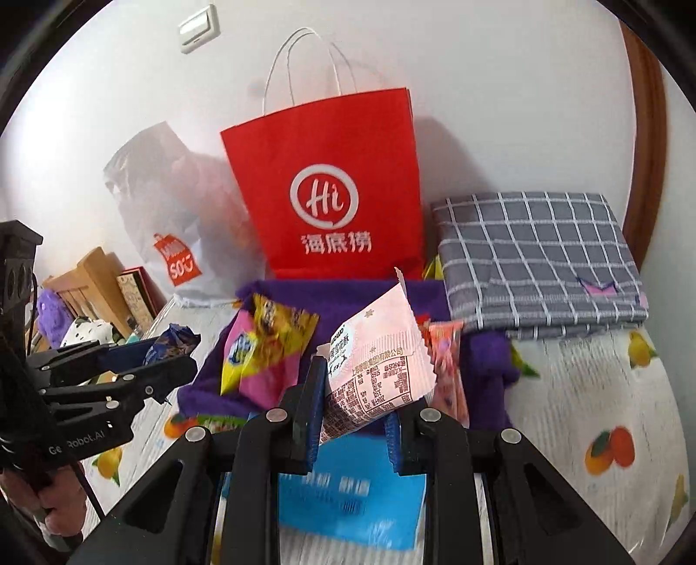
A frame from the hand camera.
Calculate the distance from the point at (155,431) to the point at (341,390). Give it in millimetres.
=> 344 millimetres.
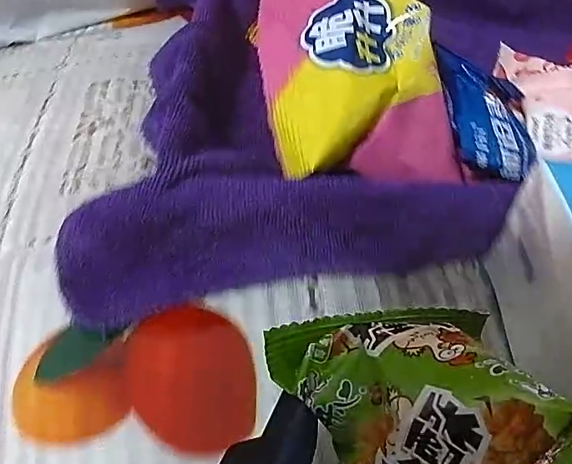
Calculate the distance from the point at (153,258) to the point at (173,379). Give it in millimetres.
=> 37 millimetres.
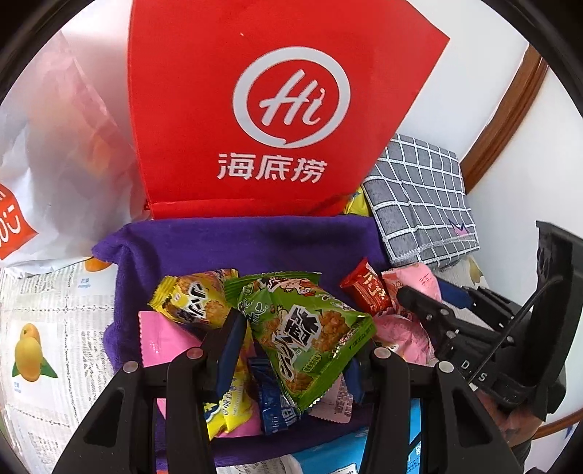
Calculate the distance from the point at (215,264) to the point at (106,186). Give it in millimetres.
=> 131 millimetres.
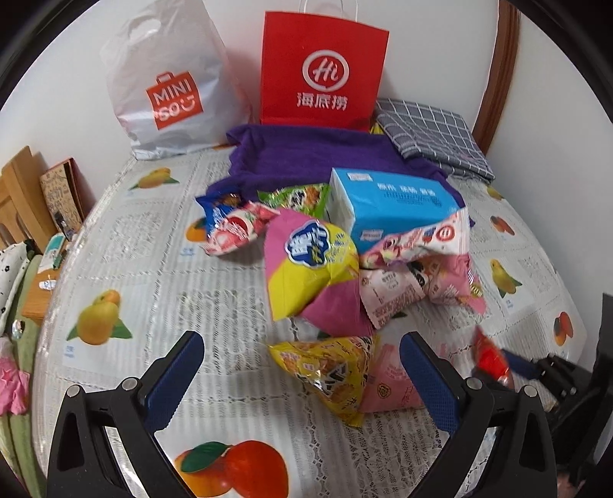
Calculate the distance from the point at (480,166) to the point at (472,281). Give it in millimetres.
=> 458 millimetres.
